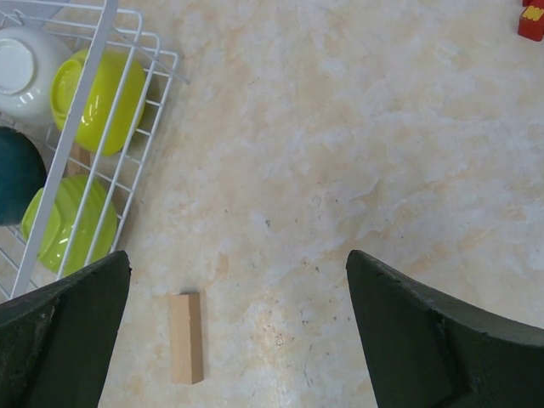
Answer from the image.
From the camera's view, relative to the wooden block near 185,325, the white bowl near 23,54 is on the left.
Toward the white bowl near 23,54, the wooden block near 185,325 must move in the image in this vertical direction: up.
